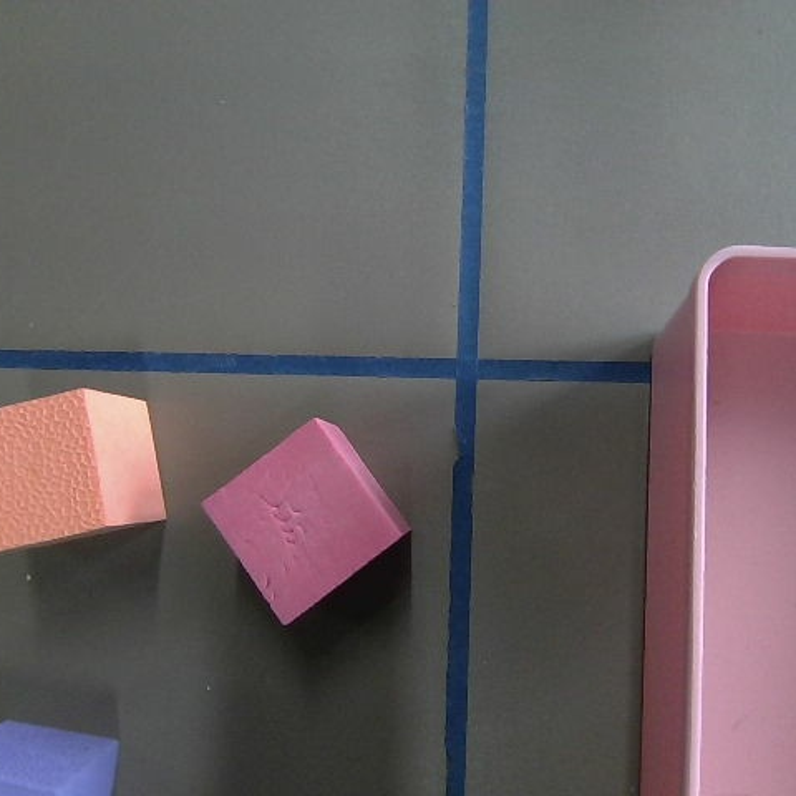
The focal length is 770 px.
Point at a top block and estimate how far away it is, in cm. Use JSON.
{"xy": [58, 468], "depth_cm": 32.2}
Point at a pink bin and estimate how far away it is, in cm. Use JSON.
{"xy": [788, 670], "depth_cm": 34.3}
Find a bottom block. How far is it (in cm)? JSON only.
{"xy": [14, 758], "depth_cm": 33.5}
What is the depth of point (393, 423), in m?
0.372
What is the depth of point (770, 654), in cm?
34.4
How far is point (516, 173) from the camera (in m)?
0.378
